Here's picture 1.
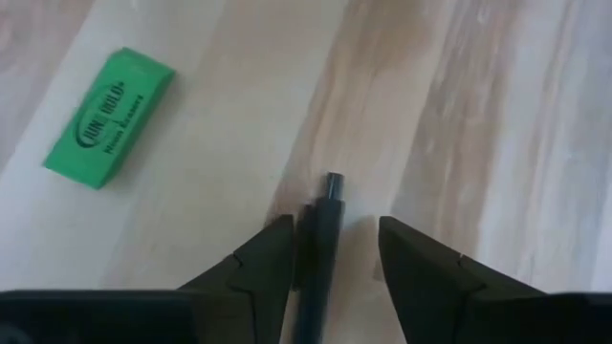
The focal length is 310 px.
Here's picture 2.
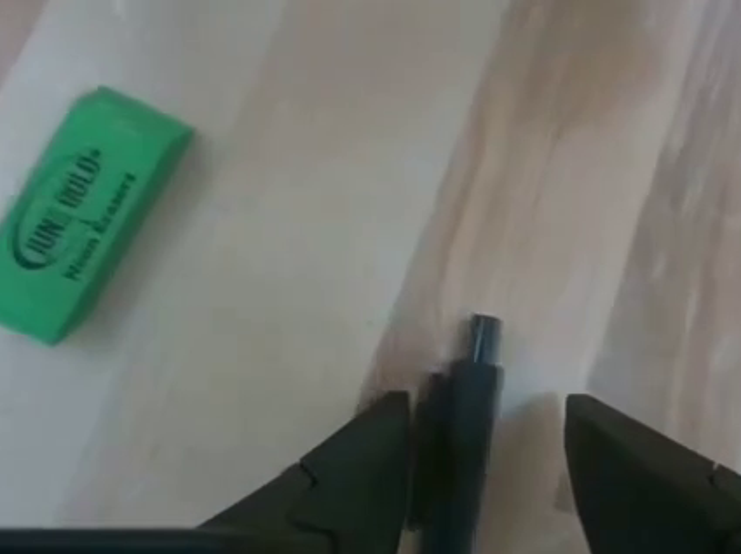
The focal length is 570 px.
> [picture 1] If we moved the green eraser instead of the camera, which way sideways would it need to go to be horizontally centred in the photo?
right
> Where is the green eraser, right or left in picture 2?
left
